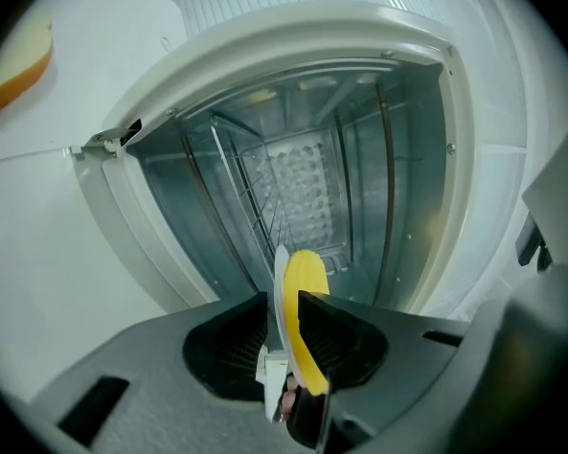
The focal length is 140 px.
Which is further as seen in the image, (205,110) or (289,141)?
(289,141)

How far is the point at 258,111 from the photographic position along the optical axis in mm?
100

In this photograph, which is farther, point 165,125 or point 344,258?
point 344,258

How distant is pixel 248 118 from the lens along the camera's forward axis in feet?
0.36

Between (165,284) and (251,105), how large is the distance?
6.58 inches

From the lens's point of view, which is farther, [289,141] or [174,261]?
[289,141]

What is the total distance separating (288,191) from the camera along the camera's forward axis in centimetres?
32.1

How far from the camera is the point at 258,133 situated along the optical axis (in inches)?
7.57

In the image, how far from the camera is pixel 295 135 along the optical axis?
0.842 feet

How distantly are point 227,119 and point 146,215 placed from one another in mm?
98

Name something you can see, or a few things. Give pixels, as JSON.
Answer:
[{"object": "wire rack", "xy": [258, 196]}, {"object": "thin white plate", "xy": [278, 303]}]

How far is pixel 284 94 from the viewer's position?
0.08m

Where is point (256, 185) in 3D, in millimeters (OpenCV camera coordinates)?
(-62, -93, 310)

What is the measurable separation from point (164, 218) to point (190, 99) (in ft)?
0.28

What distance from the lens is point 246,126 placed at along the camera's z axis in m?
0.14

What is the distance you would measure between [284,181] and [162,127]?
0.26 m

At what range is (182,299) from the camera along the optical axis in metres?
0.12

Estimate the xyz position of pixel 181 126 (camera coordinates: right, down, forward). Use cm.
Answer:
(-6.9, -6.8, 7.3)
